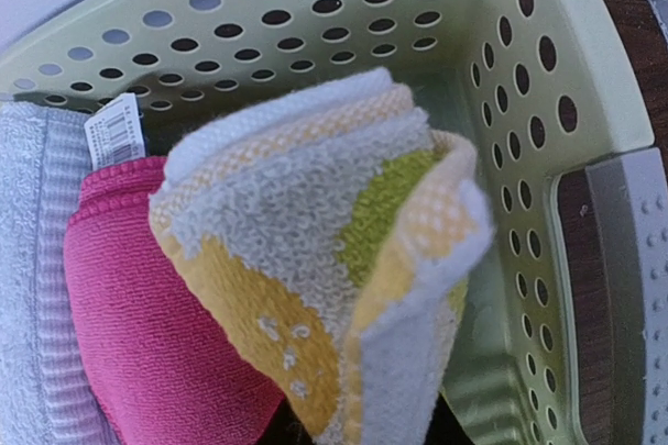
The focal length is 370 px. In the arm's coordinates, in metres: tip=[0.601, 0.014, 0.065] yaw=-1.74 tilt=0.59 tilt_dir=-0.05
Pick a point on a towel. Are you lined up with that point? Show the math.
Towel: pixel (321, 220)
Going straight down, the gripper lands at: (363, 378)
Gap right in the picture ≈ -0.003 m
Gap up in the picture ≈ 0.042 m
Picture right, in the arm's axes = (cos(yaw), sin(yaw)) = (cos(-1.74), sin(-1.74)) = (-0.168, -0.986)
Picture up, in the arm's axes = (-sin(yaw), cos(yaw)) = (0.986, -0.168)
Move = gap right × picture right + gap up × picture up = -0.003 × (-0.168, -0.986) + 0.042 × (0.986, -0.168) = (0.042, -0.004) m
New position = tip + move = (0.601, 0.014) + (0.042, -0.004) = (0.643, 0.010) m
Length of the move = √(0.042² + (-0.004)²) = 0.042 m
Lined up (within 0.02 m)? 0.042 ≥ 0.02, so no
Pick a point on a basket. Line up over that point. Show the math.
Basket: pixel (482, 11)
Going straight down, the gripper lands at: (363, 378)
Gap right in the picture ≈ 0.039 m
Gap up in the picture ≈ 0.104 m
Picture right, in the arm's axes = (cos(yaw), sin(yaw)) = (cos(-1.74), sin(-1.74)) = (-0.168, -0.986)
Picture up, in the arm's axes = (-sin(yaw), cos(yaw)) = (0.986, -0.168)
Move = gap right × picture right + gap up × picture up = 0.039 × (-0.168, -0.986) + 0.104 × (0.986, -0.168) = (0.096, -0.056) m
New position = tip + move = (0.601, 0.014) + (0.096, -0.056) = (0.697, -0.042) m
Length of the move = √(0.096² + (-0.056)²) = 0.111 m
Already lined up (within 0.02 m)? 0.111 ≥ 0.02, so no
